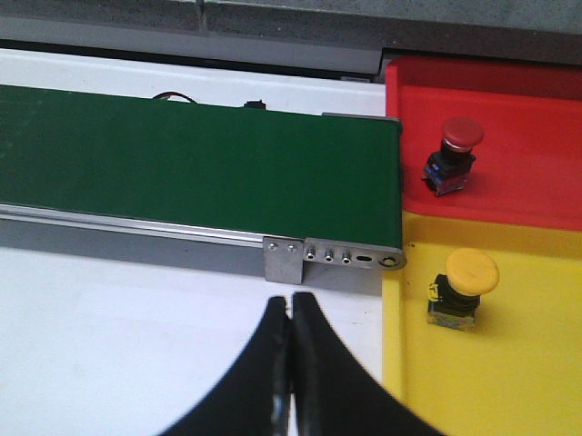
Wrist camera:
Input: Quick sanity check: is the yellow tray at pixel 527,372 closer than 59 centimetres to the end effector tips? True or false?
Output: true
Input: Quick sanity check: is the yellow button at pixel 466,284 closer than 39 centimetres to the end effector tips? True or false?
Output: true
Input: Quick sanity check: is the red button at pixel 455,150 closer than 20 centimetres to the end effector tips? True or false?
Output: false
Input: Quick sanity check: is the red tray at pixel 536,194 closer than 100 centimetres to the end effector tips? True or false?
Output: true
